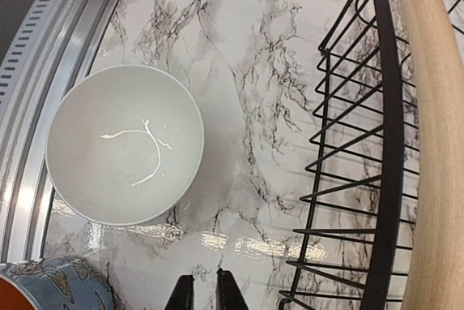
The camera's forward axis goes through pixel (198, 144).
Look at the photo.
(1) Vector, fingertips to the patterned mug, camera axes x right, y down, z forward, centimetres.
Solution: (-8.5, 3.4, 2.7)
